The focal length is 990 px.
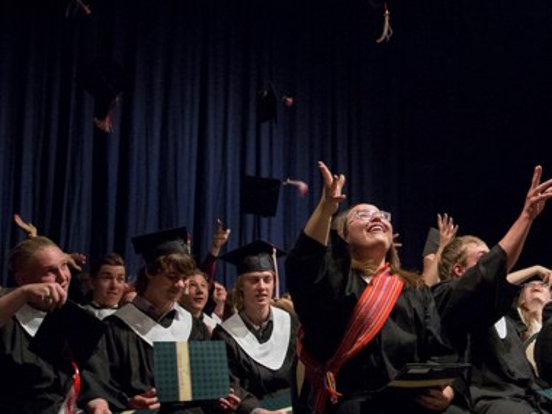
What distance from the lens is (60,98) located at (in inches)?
296

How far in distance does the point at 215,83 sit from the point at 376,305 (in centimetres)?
490

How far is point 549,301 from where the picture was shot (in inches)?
168

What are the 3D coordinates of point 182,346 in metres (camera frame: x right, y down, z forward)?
(-0.35, 0.52, 3.87)

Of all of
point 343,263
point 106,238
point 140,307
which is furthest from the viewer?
point 106,238

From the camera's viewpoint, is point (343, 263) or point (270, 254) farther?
point (270, 254)

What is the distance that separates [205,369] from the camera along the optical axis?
12.6 feet

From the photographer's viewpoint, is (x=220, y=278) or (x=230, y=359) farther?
(x=220, y=278)

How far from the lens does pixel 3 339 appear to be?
3682mm

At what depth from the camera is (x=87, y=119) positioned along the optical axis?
7.55m

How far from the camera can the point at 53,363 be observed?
148 inches

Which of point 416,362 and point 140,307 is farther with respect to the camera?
point 140,307

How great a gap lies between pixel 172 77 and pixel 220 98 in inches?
16.1

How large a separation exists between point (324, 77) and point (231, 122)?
3.32 feet

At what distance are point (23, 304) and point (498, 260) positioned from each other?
162 cm

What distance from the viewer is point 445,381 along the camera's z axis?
327cm

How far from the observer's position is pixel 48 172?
24.1ft

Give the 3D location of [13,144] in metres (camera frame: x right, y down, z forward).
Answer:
(-1.82, -0.45, 7.30)

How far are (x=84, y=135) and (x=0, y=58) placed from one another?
78 centimetres

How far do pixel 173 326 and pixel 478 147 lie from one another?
18.0 ft

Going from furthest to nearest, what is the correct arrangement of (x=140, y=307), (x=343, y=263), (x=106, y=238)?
(x=106, y=238), (x=140, y=307), (x=343, y=263)

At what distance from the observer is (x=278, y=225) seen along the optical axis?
7993mm

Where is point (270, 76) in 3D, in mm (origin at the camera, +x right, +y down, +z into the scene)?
(-37, -1083, 8267)
